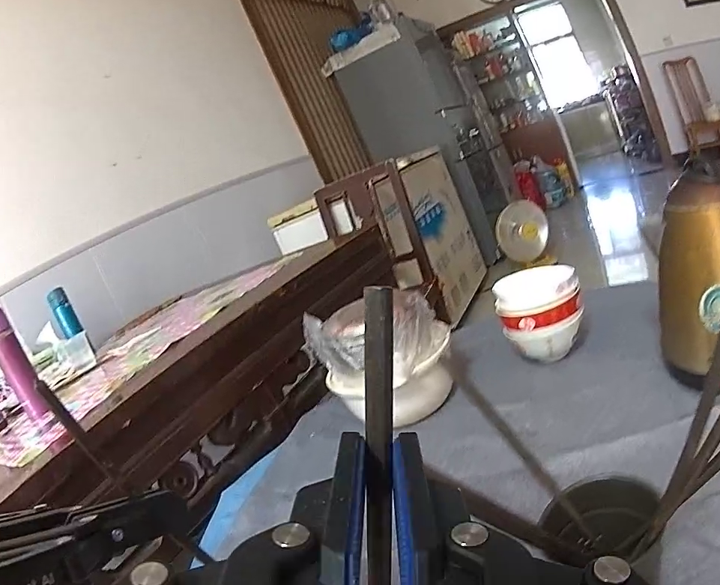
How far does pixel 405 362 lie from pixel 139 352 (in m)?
0.52

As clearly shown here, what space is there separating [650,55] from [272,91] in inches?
129.48

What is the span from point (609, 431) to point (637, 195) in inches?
136.64

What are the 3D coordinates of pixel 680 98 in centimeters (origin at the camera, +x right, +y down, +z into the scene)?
(278.0, -176.9, 306.6)

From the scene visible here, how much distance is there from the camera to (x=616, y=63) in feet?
11.36

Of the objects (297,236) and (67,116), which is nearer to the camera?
(67,116)

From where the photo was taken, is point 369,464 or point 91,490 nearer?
point 369,464

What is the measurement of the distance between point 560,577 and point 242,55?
8.881 ft

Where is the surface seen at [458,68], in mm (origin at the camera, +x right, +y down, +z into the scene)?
(845, -1971, 3633)

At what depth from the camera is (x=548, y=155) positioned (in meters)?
3.99

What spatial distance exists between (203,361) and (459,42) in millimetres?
4341

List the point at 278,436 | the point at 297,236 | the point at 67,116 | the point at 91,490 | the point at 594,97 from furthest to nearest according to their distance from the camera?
the point at 594,97, the point at 297,236, the point at 67,116, the point at 278,436, the point at 91,490

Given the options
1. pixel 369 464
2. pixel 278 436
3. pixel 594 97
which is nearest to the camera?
pixel 369 464

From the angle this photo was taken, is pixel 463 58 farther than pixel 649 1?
Yes

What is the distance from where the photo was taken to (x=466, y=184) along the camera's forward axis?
2807 mm

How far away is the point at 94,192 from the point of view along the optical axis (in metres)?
1.50

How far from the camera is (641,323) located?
0.56m

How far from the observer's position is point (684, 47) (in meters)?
2.90

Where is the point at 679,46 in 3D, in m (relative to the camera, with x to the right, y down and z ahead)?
(2.785, -2.248, 2.918)

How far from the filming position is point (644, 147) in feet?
12.21

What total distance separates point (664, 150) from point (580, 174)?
0.94 metres

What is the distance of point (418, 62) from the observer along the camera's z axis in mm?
2620

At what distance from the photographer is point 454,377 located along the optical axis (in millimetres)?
654
